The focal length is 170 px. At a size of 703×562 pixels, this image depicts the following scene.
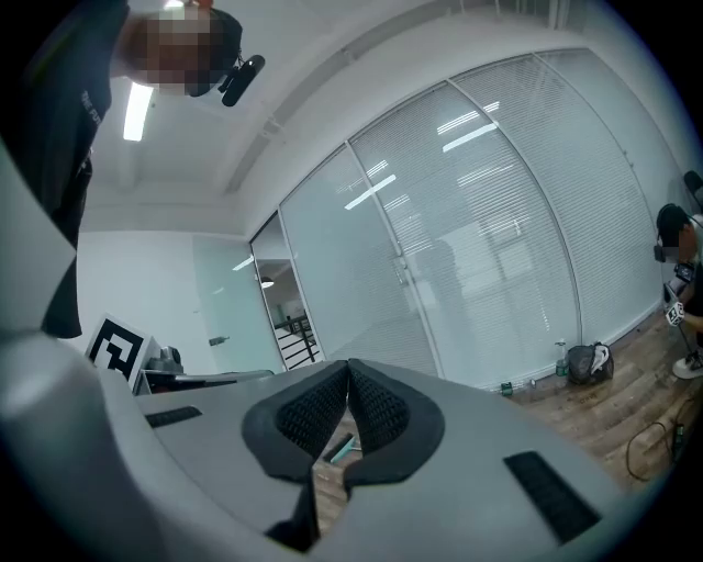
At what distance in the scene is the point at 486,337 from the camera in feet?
3.021

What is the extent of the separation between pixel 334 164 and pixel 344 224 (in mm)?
656

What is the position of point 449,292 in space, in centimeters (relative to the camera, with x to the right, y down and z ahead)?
(67.8, 10.1, 104.4)

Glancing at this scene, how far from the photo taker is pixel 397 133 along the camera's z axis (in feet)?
3.654

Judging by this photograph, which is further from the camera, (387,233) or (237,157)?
(237,157)

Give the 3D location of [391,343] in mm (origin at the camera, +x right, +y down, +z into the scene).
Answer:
(331, 537, 1295)

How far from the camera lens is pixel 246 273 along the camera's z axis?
2244 millimetres

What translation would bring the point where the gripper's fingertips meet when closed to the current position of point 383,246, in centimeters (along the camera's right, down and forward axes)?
(26.1, -30.0, 116.5)

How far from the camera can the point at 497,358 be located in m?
0.876

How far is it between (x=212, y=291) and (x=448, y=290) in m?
2.517

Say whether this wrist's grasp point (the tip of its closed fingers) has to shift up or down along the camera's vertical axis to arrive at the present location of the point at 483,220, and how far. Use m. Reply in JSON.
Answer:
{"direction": "up", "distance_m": 0.433}

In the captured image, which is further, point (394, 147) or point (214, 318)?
point (214, 318)

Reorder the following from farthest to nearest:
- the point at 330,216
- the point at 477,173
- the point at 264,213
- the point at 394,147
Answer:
the point at 264,213, the point at 330,216, the point at 394,147, the point at 477,173

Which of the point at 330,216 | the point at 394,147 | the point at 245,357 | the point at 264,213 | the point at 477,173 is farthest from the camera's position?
the point at 264,213

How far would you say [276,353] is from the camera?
84.94 inches

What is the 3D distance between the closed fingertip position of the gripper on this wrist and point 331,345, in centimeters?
166.7

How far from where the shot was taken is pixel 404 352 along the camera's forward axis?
4.077 ft

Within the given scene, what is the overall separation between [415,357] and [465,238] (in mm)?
954

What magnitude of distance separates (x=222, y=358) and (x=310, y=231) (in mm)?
1790

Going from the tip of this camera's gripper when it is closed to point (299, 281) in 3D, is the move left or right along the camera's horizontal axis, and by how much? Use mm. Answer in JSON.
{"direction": "left", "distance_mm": 573}

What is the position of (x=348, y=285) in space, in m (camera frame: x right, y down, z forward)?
(-0.023, 0.072, 1.468)

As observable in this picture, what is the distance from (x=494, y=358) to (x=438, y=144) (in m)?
1.614

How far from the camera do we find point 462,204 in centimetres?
94.6

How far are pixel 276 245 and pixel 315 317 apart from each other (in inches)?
49.84

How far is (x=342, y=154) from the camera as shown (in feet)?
4.603

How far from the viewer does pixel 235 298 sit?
1.971 meters
